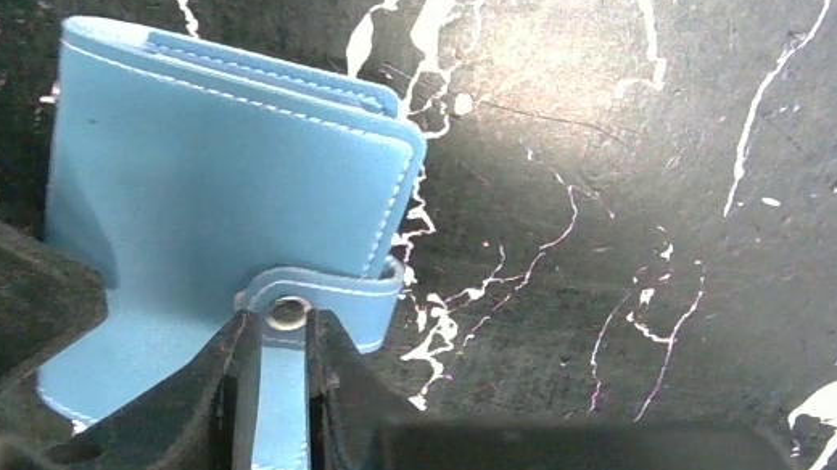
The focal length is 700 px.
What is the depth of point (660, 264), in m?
0.18
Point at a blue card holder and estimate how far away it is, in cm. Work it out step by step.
Pixel: (235, 164)
Edge pixels: (47, 214), (395, 301)
Apparent span = sqrt((395 - 47)^2 + (301 - 214)^2) = 359 px
Physical span: about 8.2 cm
Depth = focal length * physical span / apparent span = 700 * 8.2 / 359 = 16.0 cm
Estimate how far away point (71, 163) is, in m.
0.15
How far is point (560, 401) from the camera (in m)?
0.20
